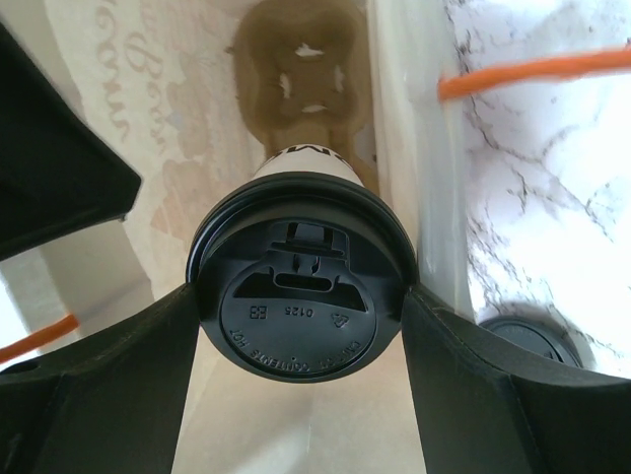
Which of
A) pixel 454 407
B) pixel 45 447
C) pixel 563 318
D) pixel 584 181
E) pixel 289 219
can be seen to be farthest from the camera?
pixel 563 318

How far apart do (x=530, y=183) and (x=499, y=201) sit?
2.5 centimetres

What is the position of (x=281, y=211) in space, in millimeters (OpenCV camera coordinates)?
(-11, -8, 124)

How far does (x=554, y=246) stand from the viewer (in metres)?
0.272

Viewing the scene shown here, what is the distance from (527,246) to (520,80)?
114 mm

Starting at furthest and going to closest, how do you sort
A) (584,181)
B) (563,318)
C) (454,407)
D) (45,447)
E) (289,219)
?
(563,318) → (584,181) → (289,219) → (454,407) → (45,447)

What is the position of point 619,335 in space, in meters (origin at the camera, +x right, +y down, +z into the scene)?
(0.203, 0.066, 0.259)

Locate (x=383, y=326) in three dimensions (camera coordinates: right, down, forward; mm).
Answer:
(24, 32, 140)

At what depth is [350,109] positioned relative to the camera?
317mm

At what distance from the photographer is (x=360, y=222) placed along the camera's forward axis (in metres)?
0.129

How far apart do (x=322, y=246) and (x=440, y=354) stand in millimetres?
49

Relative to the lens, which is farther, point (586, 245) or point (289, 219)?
point (586, 245)

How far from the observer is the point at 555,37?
0.236m

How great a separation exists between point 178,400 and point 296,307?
0.046 meters

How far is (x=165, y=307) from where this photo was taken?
4.55 inches

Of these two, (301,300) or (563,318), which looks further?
(563,318)

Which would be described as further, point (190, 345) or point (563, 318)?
point (563, 318)

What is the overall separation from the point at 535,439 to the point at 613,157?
241 mm

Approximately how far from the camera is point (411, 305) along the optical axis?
127mm

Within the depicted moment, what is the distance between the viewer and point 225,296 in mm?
134

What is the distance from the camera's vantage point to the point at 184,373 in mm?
123

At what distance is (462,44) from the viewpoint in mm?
274

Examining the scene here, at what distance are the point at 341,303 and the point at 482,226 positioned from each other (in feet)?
0.687
